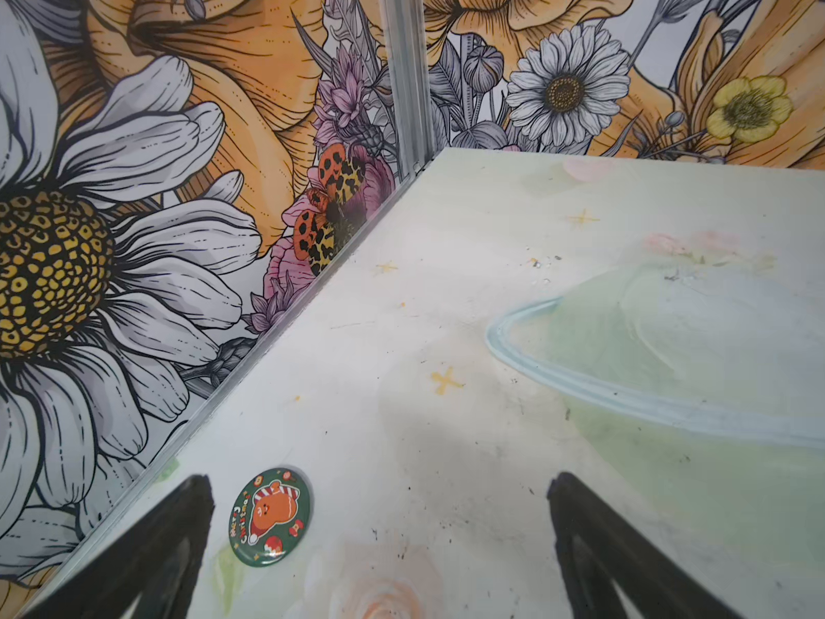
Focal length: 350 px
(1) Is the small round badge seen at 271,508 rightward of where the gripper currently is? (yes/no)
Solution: No.
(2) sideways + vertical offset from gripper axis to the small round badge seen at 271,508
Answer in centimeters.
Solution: It's 6.5 centimeters left and 11.5 centimeters down.
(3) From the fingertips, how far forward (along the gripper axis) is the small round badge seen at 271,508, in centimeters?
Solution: 7.6 centimeters from the fingertips.
